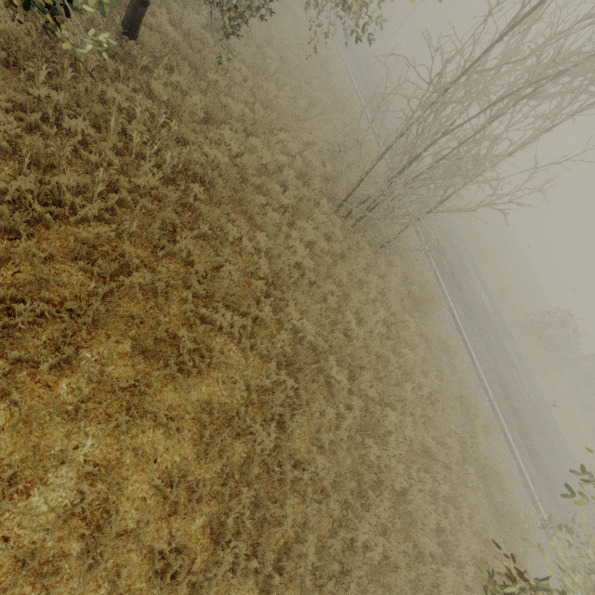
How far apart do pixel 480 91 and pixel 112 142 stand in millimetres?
9444

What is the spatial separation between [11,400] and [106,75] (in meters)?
7.46

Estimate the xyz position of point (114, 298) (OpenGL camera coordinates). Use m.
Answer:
(-3.16, -0.02, -5.15)

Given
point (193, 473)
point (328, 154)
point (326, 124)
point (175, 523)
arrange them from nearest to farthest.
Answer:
1. point (175, 523)
2. point (193, 473)
3. point (328, 154)
4. point (326, 124)

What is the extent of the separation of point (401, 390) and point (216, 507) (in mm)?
5462

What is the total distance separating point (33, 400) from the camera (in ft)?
13.2

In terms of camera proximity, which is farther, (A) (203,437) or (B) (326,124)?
(B) (326,124)

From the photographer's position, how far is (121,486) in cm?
402

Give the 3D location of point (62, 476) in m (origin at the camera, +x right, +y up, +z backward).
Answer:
(-3.05, -2.33, -3.87)

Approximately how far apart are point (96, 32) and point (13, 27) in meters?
2.06

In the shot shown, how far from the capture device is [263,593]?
4.58m

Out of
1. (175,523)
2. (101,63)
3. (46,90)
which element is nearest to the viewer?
(175,523)

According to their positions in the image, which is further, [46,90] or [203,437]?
[46,90]

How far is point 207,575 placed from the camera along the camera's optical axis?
12.8ft

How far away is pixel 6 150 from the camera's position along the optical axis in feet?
16.4

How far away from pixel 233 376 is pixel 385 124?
21.3 metres

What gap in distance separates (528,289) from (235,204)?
1169 inches

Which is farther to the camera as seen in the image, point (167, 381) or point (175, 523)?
point (167, 381)

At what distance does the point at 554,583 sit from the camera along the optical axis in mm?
9406

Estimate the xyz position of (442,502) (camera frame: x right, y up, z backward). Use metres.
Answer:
(3.75, -5.28, -7.67)

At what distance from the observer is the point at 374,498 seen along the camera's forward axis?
20.2 feet

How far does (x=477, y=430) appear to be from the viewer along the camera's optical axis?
9.47 meters

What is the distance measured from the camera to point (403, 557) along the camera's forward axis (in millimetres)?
6109
